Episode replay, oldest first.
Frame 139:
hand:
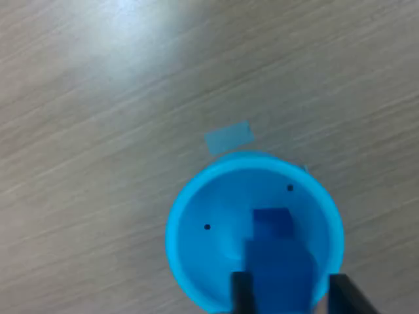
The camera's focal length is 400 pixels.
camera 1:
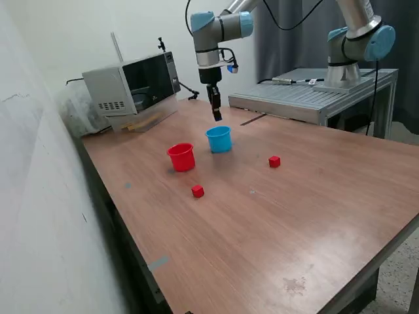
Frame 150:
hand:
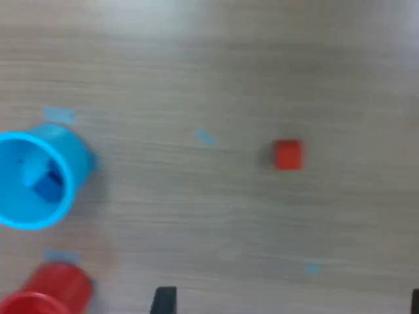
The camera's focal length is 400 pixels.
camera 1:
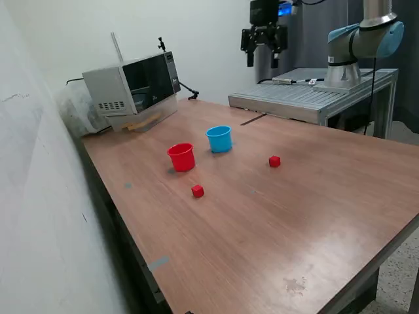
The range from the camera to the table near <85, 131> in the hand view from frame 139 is 11.5 inches.
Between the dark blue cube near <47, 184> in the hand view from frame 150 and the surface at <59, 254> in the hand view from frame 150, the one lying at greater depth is the surface at <59, 254> in the hand view from frame 150.
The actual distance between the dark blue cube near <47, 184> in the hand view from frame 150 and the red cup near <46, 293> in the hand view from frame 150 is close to 4.6 inches.
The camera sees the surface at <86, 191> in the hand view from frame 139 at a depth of 11.9 inches.
